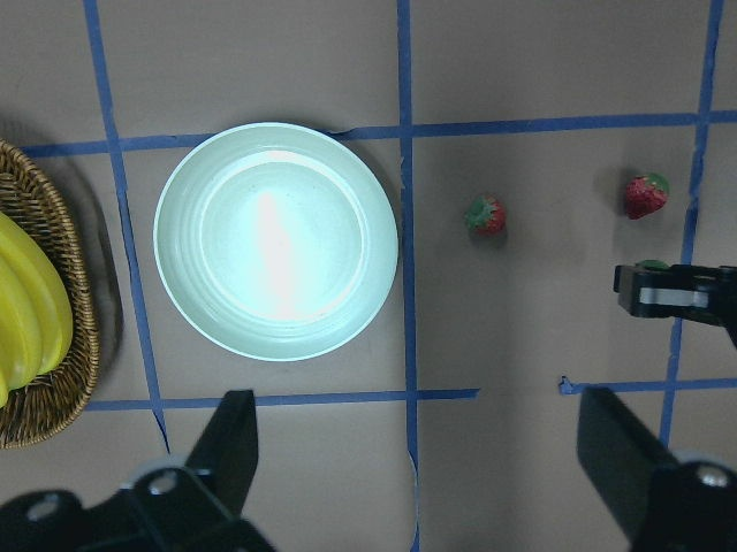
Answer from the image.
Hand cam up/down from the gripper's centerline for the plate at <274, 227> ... Up.
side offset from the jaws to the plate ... 0.10m to the left.
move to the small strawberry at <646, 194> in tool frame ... 0.19m to the right; 0.04m up; 0.28m forward.
